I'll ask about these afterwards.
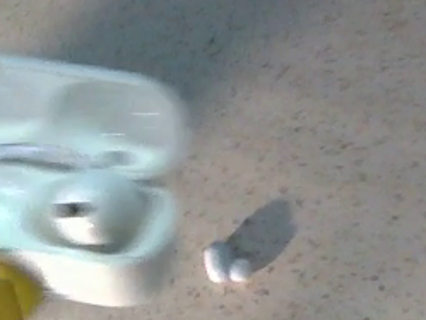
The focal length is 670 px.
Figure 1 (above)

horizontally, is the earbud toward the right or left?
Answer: Left
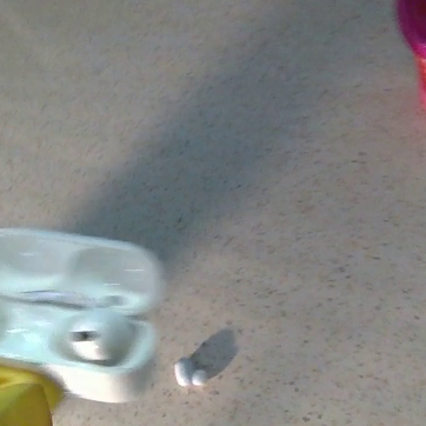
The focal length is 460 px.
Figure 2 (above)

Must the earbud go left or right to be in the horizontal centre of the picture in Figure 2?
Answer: Right
